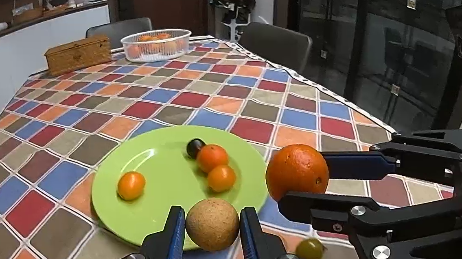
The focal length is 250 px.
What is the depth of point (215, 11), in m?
2.12
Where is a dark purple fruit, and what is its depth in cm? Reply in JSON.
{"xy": [195, 144], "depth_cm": 34.4}
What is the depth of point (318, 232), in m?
0.25
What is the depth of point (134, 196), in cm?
28.0
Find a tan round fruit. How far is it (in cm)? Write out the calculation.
Position in the image: (211, 221)
Endpoints: (212, 197), (212, 251)
Size in the image = 251 - 197 = 54 px
Physical size ≈ 2.7 cm
Depth = focal length · physical size / size in the image = 250 · 2.7 / 54 = 12.5 cm
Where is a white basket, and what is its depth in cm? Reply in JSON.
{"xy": [175, 46], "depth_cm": 80.8}
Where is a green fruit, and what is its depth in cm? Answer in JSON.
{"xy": [311, 249], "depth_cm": 20.9}
